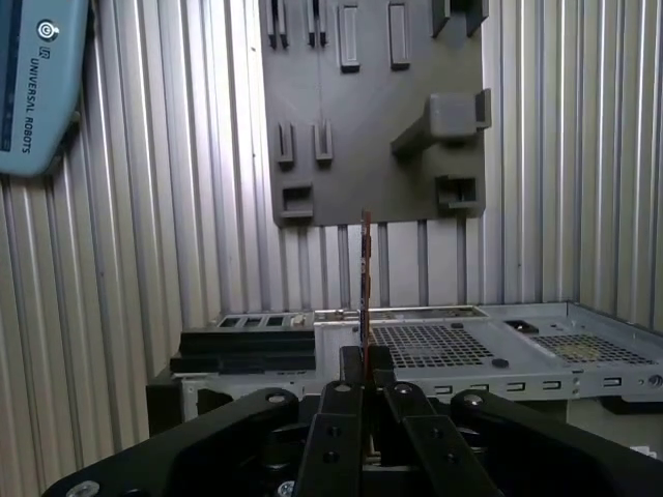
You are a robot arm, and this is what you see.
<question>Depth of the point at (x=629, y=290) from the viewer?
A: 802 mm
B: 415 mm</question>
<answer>B</answer>
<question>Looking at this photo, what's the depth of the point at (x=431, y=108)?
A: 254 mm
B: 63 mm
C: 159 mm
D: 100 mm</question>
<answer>A</answer>
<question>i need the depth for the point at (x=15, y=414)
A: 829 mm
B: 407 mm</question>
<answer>B</answer>
